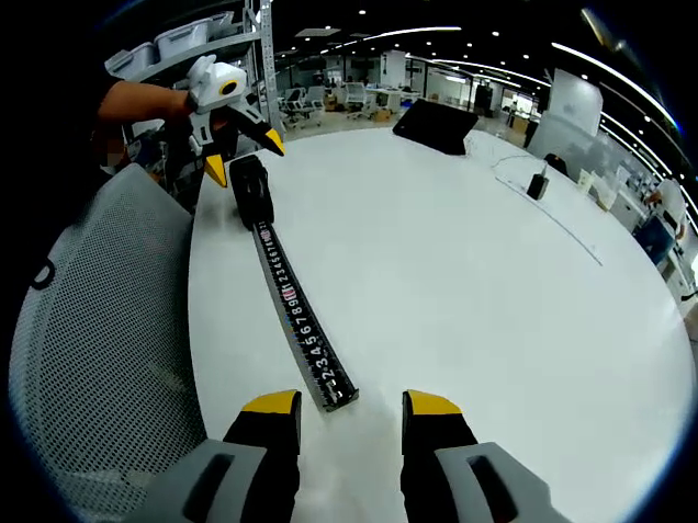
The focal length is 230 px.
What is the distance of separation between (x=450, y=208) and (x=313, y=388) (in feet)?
0.945

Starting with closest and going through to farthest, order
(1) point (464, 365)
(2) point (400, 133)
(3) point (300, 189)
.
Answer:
(1) point (464, 365) → (3) point (300, 189) → (2) point (400, 133)

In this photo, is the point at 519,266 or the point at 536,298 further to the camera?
the point at 519,266

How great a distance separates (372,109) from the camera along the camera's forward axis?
376.9cm

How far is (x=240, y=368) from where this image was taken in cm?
15.7

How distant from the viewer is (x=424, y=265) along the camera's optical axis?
22.9cm

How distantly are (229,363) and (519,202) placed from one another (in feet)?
1.624

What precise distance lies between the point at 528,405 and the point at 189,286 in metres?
0.357

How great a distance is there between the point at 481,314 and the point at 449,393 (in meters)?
0.083

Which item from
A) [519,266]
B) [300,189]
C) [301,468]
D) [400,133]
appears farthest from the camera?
[400,133]

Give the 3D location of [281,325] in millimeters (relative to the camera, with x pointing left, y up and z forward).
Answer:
(57, -53, 186)

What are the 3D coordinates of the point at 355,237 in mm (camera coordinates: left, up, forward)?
(-7, 27, 262)

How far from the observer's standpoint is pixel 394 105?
12.412 ft

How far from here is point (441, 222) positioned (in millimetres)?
284

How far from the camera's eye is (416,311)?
0.629 ft

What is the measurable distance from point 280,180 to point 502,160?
1.896ft

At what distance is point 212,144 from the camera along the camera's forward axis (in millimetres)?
250

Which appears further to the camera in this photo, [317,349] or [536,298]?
[536,298]

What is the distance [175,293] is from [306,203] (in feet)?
0.713

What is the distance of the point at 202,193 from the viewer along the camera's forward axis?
39.1 cm

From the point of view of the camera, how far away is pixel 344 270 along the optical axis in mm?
228

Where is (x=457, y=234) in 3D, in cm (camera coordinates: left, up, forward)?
(-13.4, 3.6, 26.6)
